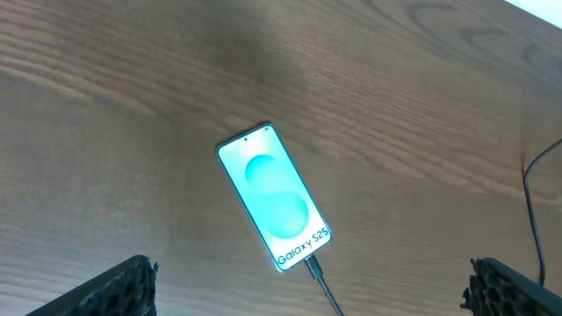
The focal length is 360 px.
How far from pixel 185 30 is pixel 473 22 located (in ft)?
1.472

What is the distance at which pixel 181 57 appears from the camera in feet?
1.282

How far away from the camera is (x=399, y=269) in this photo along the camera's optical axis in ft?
1.385

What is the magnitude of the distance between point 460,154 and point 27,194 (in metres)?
0.498

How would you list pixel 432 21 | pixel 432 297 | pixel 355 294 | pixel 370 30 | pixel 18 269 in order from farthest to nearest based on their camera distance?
pixel 432 21 → pixel 370 30 → pixel 432 297 → pixel 355 294 → pixel 18 269

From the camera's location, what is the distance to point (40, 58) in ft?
1.148

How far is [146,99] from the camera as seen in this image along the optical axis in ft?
1.219

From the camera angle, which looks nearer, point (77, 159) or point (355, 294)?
point (77, 159)

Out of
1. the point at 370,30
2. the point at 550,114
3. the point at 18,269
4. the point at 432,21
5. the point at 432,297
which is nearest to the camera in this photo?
the point at 18,269

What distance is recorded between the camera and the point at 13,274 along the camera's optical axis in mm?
314

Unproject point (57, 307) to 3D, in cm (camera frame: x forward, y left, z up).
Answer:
(6.9, 4.1, -2.7)

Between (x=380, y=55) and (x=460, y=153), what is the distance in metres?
0.178

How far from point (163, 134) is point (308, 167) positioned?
6.23 inches

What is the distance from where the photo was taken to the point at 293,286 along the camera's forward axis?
1.248 ft

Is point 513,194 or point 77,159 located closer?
point 77,159

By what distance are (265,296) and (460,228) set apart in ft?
0.901

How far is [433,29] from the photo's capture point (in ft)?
1.700

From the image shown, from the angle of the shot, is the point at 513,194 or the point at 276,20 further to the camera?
the point at 513,194

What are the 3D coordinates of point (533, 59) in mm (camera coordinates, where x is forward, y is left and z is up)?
(582, -439, 171)

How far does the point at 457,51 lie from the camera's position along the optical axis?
52.5cm

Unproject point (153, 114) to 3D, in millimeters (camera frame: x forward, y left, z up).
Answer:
(371, 126, 43)

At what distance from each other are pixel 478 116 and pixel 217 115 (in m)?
0.381

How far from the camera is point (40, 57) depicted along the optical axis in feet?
1.148
